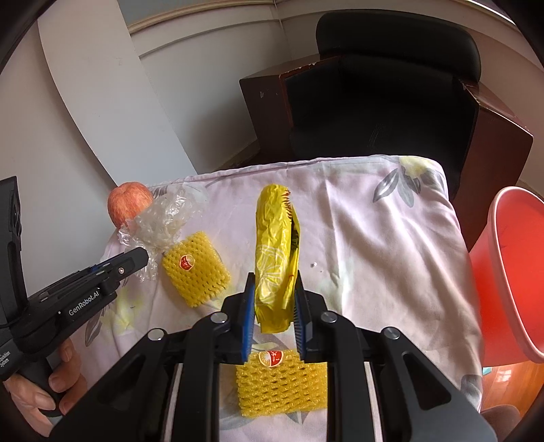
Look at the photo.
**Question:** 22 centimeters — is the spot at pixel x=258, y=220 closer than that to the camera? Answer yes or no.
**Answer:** Yes.

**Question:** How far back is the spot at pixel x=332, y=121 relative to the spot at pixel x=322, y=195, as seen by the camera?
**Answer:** Roughly 38.0 centimeters farther from the camera.

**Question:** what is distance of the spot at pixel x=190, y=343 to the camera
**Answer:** Close to 6.1 centimeters.

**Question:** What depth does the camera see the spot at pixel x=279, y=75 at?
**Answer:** 50.9 centimeters, roughly.

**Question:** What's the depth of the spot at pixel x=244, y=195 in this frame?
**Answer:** 26.9 centimeters.

